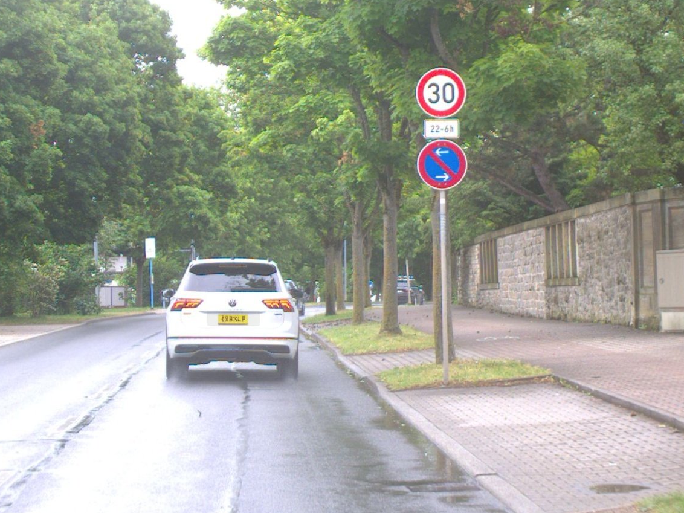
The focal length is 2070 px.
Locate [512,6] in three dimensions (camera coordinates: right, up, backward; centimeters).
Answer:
(225, 328, -2756)

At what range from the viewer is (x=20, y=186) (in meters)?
51.7

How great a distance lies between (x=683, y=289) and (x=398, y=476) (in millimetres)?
21544

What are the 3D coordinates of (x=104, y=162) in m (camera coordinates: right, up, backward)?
(-7.26, 2.84, -63.08)

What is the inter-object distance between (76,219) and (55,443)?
48.2 m

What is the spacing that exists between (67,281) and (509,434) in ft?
169

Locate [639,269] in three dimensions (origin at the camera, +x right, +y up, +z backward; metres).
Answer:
(5.57, -0.24, -39.06)

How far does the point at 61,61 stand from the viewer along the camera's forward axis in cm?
5387

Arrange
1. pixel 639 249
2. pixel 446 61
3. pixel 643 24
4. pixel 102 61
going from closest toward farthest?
1. pixel 446 61
2. pixel 643 24
3. pixel 639 249
4. pixel 102 61

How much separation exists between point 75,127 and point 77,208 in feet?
8.31

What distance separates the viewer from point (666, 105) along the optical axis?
35211 millimetres

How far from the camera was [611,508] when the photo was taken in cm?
1275

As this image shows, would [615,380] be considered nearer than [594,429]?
No

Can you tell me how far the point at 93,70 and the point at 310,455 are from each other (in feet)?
155

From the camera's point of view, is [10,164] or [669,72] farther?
[10,164]

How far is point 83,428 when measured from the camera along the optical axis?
1921cm

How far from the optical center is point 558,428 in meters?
18.3

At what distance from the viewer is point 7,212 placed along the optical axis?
177 ft

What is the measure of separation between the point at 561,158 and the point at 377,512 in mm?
45812

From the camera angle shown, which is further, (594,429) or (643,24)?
(643,24)

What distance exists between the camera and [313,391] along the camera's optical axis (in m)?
24.7

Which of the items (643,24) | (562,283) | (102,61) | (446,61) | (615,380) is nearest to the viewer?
(615,380)

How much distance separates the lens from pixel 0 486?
1382 centimetres
